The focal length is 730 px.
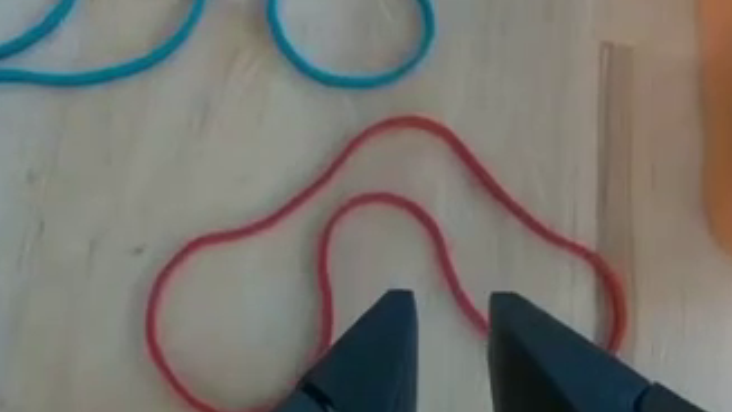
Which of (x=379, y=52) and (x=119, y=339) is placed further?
(x=379, y=52)

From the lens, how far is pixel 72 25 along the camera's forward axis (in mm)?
171

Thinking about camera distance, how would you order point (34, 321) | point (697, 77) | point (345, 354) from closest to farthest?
point (345, 354), point (34, 321), point (697, 77)

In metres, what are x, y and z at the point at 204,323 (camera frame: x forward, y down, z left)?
(0.162, 0.026, 0.035)

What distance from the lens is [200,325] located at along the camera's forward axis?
16.1 cm

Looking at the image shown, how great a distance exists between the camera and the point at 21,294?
0.510ft

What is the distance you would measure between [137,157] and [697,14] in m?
0.162

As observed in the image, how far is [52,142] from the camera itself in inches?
6.47

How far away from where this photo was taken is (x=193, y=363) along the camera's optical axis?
0.522 feet

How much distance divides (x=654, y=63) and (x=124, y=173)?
0.145 meters

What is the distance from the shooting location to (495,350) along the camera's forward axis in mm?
104

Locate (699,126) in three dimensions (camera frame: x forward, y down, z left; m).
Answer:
(0.201, -0.022, -0.094)

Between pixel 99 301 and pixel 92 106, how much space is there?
0.145 feet

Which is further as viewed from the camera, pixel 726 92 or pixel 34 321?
pixel 726 92

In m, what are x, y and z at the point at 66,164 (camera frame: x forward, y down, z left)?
(0.164, -0.009, 0.066)

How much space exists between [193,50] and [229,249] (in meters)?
0.049

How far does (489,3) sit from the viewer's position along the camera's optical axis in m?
0.196

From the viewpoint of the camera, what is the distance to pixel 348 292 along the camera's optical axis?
0.557ft

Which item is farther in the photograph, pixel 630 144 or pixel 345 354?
pixel 630 144

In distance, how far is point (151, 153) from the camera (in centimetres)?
16.8

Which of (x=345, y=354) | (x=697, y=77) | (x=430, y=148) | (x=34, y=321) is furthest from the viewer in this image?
(x=697, y=77)

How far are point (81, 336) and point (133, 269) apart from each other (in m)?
0.017

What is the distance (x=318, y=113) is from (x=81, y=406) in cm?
8.4
